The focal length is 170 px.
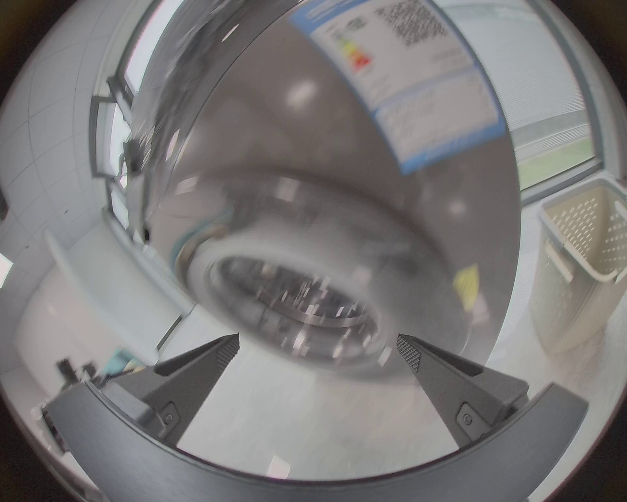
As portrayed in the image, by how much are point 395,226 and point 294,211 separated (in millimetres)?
76

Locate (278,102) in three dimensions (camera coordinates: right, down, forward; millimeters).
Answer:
(-21, -87, 79)

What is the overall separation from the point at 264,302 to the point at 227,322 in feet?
0.333

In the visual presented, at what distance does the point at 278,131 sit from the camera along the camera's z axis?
91mm

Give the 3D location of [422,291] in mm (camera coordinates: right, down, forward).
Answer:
(101, 38, 141)

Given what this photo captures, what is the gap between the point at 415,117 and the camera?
6.5cm

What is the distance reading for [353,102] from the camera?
0.229 feet

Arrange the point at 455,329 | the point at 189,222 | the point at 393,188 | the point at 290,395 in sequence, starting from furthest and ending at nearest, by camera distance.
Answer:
1. the point at 290,395
2. the point at 189,222
3. the point at 455,329
4. the point at 393,188

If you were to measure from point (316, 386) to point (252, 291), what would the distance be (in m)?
0.520

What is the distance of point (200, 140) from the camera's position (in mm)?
106

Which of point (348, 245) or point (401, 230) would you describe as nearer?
point (401, 230)

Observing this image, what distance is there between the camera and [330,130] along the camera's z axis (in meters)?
0.083

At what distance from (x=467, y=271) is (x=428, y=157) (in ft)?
0.322

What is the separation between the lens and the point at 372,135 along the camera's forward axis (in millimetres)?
79

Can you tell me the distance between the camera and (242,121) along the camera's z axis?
0.298ft

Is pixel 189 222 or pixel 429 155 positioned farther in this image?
pixel 189 222

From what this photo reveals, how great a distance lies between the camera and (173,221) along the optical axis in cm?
19.8
